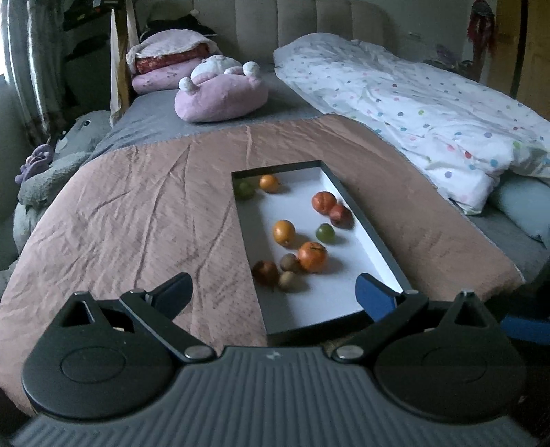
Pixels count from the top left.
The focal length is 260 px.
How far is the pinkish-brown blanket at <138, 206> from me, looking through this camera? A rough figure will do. 18 inches
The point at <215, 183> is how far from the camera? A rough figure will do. 20 inches
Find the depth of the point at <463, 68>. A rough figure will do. 75 inches
